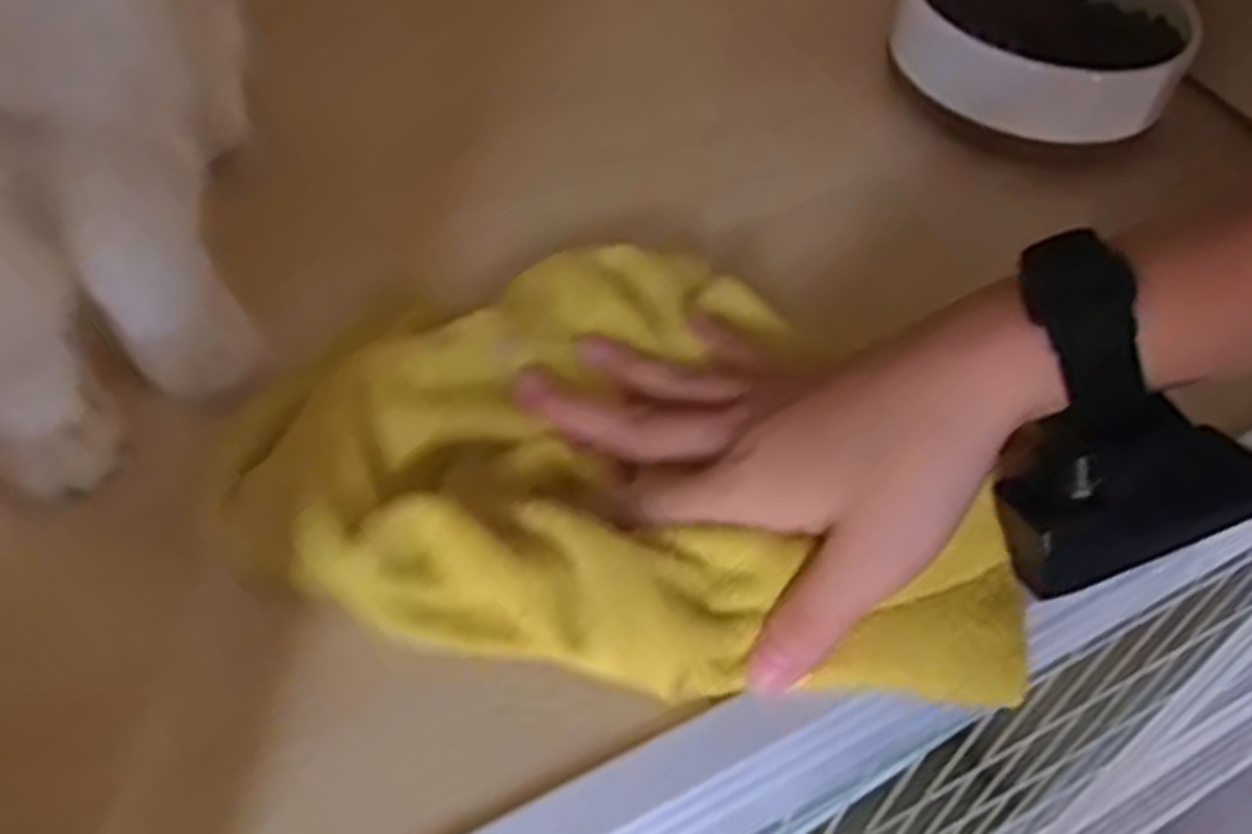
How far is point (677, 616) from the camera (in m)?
0.368
